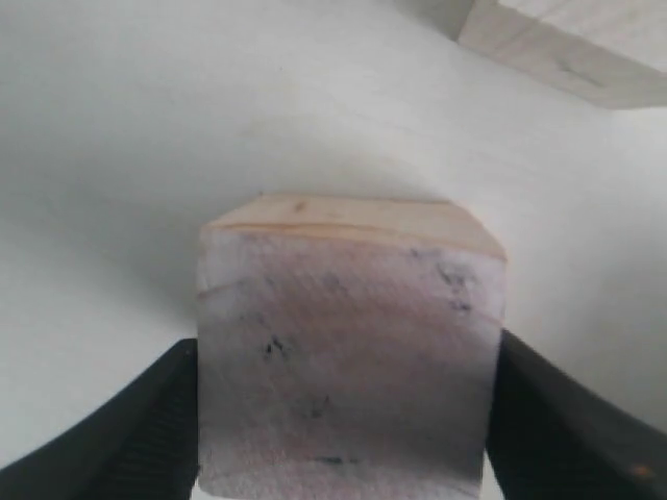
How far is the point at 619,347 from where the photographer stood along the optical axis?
0.161 m

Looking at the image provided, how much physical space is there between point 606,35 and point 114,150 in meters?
0.140

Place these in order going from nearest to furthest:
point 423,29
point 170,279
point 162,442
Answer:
point 162,442 < point 423,29 < point 170,279

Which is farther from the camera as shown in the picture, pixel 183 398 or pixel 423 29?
pixel 423 29

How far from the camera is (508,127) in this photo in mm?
152

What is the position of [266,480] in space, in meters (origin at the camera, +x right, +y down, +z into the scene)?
(-0.014, 0.053, 0.109)

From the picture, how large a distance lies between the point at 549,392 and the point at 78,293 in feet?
0.498

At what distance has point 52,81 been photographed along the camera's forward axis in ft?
0.536

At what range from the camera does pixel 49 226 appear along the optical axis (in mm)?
173

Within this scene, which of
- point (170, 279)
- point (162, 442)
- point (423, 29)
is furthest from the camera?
point (170, 279)

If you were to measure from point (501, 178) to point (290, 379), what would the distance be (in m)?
0.091

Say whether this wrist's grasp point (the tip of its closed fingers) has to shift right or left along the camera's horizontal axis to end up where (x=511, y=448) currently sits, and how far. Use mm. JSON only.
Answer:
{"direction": "right", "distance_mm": 34}

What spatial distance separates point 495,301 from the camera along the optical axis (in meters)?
0.096

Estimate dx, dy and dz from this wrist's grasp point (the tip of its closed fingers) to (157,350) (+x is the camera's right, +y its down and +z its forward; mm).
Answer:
(-61, 8, 57)

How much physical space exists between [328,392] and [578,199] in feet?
0.325

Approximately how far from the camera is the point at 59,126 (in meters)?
0.166

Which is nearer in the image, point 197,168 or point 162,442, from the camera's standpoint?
point 162,442

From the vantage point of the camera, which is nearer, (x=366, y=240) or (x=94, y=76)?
(x=366, y=240)

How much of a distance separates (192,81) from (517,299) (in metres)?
0.122

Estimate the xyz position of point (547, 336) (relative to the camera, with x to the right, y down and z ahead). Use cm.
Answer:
(6.8, 3.4, 16.3)

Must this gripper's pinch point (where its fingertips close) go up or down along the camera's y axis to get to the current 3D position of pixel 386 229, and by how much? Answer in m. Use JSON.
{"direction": "up", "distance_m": 0.034}

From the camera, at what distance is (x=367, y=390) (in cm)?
10.2

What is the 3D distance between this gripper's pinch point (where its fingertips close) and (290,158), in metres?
0.071

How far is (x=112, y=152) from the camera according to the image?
6.54 inches

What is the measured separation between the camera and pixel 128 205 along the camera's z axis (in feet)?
0.554

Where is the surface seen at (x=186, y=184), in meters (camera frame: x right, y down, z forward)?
(-0.047, -0.014, 0.166)

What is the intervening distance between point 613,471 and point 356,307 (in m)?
0.048
